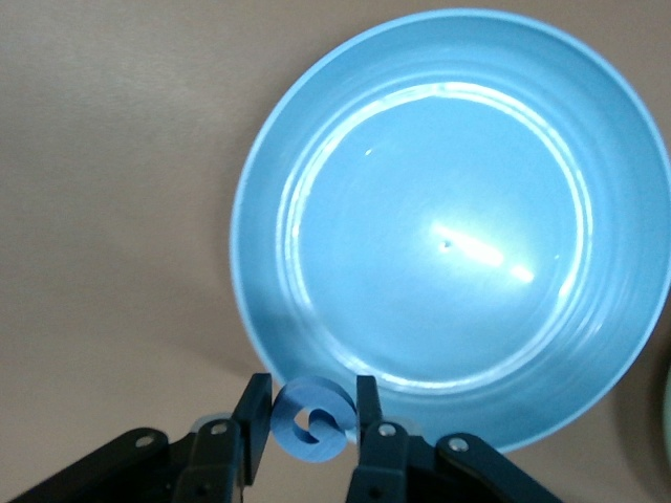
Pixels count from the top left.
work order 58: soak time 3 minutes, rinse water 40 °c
Could you estimate how far pixel (95, 471) is from the camera? -> About 96 millimetres
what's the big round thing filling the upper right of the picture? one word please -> plate
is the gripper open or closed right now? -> it's closed on a small object.
Please report the distance between the lens and pixel (500, 166). -> About 195 millimetres
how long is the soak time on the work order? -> the soak time is 3 minutes.
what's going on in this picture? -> a black gripper is holding a small blue curled piece at the edge of a shiny blue plate on a plain beige surface.
